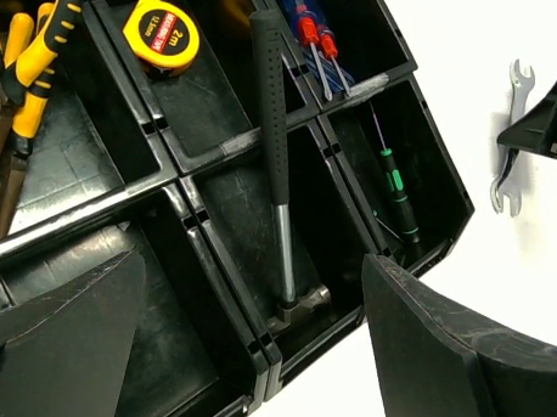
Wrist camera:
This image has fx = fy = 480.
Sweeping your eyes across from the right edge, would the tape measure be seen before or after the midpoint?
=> after
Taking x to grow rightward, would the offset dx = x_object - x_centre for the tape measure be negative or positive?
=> negative
